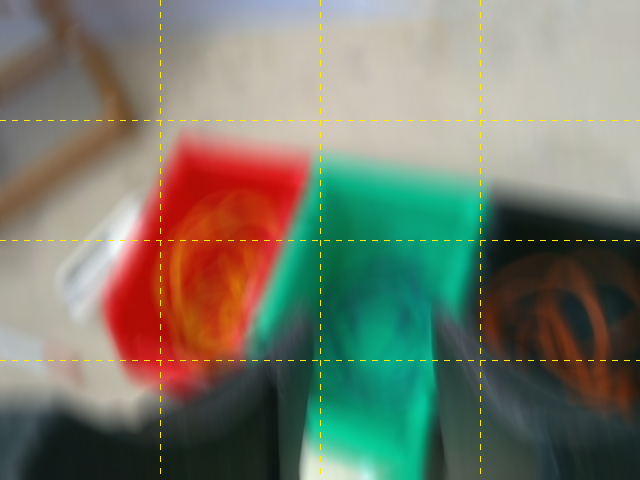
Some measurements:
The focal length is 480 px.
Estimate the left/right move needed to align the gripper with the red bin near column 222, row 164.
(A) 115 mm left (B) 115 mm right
(A) 115 mm left

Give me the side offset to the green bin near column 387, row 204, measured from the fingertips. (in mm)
8 mm right.

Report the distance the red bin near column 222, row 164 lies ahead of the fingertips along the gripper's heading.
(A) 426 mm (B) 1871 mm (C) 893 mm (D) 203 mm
(D) 203 mm

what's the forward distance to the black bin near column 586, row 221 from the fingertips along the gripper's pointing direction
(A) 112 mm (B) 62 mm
(A) 112 mm

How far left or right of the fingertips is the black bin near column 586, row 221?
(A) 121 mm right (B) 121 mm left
(A) 121 mm right

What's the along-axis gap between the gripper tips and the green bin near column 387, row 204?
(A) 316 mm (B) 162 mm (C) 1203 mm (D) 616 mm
(B) 162 mm

